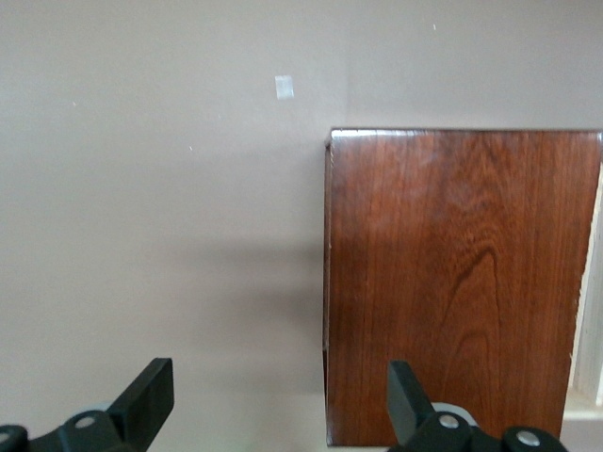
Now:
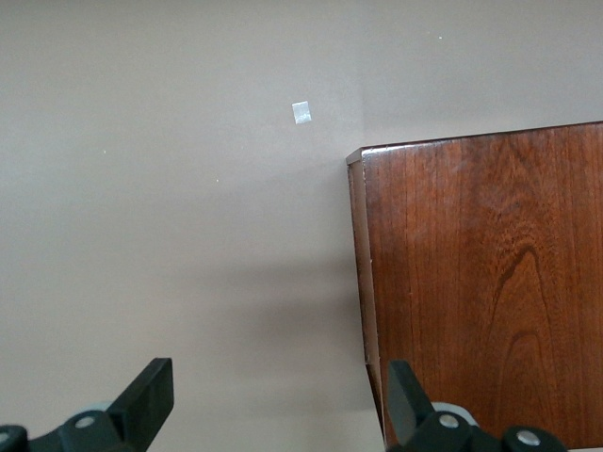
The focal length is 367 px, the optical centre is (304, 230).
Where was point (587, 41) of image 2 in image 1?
[580, 49]
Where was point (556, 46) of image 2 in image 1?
[549, 50]
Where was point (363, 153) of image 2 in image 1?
[333, 133]
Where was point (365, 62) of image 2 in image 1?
[355, 43]
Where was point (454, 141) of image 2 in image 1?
[427, 133]
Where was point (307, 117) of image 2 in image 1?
[290, 92]
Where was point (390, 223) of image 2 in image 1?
[353, 210]
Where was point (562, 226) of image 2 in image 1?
[525, 231]
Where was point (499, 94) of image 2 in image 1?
[487, 93]
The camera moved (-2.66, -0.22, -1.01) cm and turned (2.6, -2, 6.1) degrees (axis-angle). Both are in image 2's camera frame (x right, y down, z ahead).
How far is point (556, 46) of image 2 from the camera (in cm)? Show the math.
In image 1: (549, 50)
Lens distortion: small
Without the rotation = (549, 50) rotated by (-2.6, 2, -6.1) degrees = (542, 41)
Shift in x = 542 - 556 = -14 px
Pixels from centre = 542 - 304 = 238 px
Depth = (focal length * move right - pixels from centre * move ahead) / shift = (367 * (-2.66) - 238 * (-1.01)) / (-14) = (-976.22 - (-240.38)) / (-14) = -735.84 / (-14) = 52.6 cm
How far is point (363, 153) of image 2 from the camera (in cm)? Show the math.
In image 1: (333, 133)
Lens distortion: small
Without the rotation = (333, 133) rotated by (-2.6, 2, -6.1) degrees = (336, 147)
Shift in x = 336 - 363 = -27 px
Pixels from centre = 336 - 304 = 32 px
Depth = (focal length * move right - pixels from centre * move ahead) / shift = (367 * (-2.66) - 32 * (-1.01)) / (-27) = (-976.22 - (-32.32)) / (-27) = -943.9 / (-27) = 35.0 cm
